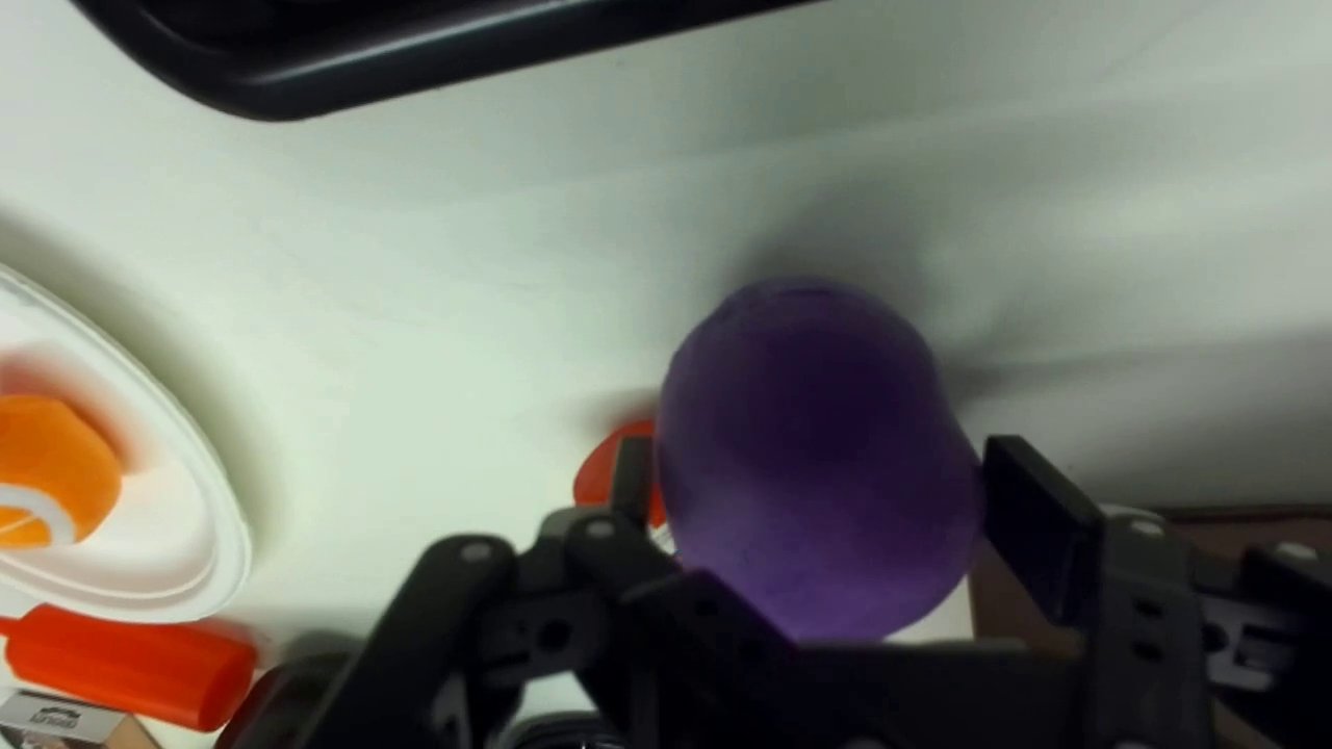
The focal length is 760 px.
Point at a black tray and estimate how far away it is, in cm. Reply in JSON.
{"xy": [415, 69], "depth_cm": 13.9}
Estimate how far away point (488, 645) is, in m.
0.106
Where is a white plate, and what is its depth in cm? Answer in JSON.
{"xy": [230, 530], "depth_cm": 27.2}
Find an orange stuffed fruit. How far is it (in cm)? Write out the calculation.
Location: (51, 468)
Edge pixels: (61, 401), (61, 544)
Size in pixels = 544 - 401 = 143 px
Actual size ~ 4.7 cm
Depth = focal length * actual size / size in pixels = 760 * 4.7 / 143 = 25.0 cm
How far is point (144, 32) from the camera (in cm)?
14.4
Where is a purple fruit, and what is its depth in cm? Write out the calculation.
Location: (816, 447)
Edge pixels: (669, 526), (949, 403)
Size in pixels = sqrt((949 - 669)**2 + (526 - 403)**2) = 306 px
Actual size ~ 6.1 cm
Depth = focal length * actual size / size in pixels = 760 * 6.1 / 306 = 15.2 cm
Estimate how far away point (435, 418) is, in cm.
23.2
